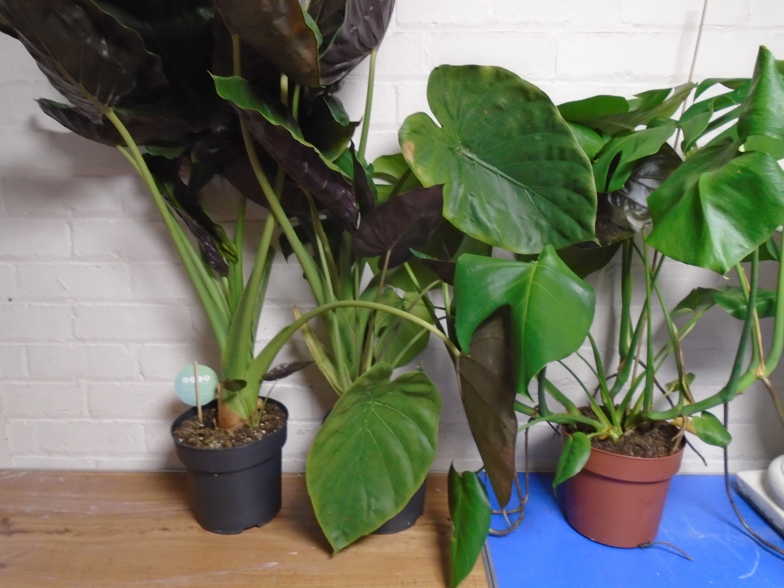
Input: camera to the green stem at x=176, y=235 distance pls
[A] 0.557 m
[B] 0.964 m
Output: [B]
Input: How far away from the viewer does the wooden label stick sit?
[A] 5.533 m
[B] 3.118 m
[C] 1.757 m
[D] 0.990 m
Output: [D]
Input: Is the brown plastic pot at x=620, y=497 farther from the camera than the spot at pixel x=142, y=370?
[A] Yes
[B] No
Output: [B]
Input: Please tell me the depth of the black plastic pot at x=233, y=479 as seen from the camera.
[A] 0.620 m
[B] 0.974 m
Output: [B]
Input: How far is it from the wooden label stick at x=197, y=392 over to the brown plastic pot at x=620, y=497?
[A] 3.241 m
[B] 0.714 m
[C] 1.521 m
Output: [B]
